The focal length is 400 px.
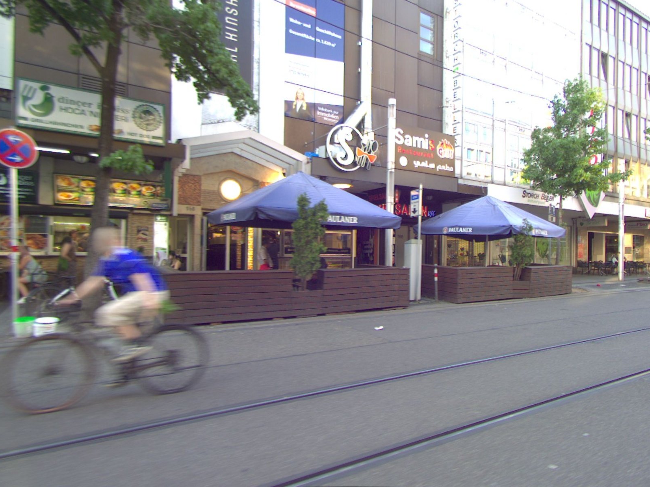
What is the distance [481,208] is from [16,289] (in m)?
13.8

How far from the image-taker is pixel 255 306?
27.1 feet

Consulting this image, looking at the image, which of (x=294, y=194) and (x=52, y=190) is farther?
(x=52, y=190)

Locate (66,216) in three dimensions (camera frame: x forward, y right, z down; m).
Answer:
(13.91, -8.56, -0.85)

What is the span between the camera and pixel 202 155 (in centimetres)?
1278

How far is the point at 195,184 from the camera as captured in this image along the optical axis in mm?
12703

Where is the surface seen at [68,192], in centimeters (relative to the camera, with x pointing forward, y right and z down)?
(1103, -673, -129)

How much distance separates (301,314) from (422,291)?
16.3ft

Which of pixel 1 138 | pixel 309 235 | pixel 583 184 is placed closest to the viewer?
pixel 1 138

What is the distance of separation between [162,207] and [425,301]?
814 cm

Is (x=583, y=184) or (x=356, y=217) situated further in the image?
(x=583, y=184)

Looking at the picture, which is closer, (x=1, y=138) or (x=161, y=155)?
(x=1, y=138)

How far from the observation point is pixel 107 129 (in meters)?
8.00

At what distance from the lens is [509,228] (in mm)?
12086

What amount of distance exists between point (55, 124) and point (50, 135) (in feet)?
0.78

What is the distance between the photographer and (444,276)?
449 inches

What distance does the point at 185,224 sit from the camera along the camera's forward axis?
13.2m

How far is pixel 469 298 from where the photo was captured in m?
11.4

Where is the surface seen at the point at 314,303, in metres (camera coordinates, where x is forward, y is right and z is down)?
(8.94, -0.23, 1.29)

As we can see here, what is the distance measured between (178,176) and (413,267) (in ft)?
24.6

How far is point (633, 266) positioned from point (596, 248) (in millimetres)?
3977

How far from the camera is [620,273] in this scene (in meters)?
21.5

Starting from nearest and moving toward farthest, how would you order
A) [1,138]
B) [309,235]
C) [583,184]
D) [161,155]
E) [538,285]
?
[1,138] < [309,235] < [161,155] < [538,285] < [583,184]
